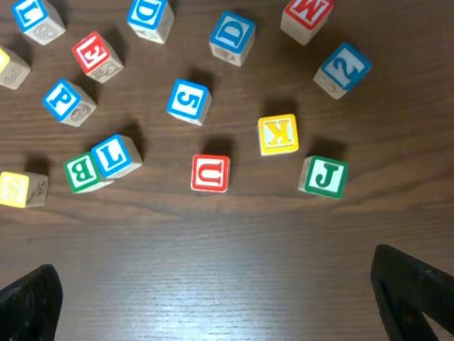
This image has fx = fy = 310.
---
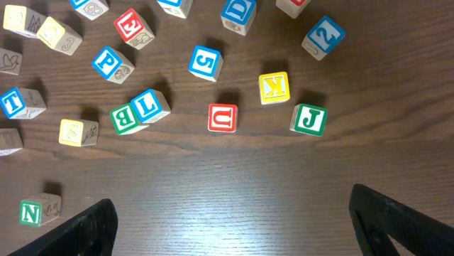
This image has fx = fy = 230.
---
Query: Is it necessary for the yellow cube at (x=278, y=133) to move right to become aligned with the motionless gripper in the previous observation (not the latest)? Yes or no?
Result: no
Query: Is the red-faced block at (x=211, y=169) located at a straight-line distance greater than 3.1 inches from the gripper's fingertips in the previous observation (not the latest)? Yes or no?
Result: yes
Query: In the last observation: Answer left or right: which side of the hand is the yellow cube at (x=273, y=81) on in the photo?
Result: right
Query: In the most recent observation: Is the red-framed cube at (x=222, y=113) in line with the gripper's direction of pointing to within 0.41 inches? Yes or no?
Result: no
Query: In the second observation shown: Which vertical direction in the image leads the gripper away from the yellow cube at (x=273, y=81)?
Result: down
